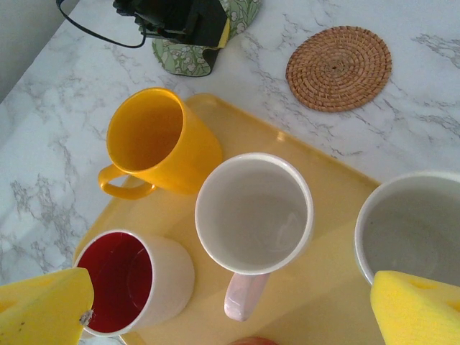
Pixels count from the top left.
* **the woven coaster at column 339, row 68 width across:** 10.6 cm
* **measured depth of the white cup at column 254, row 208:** 27.4 cm
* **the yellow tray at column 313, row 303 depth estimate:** 24.9 cm
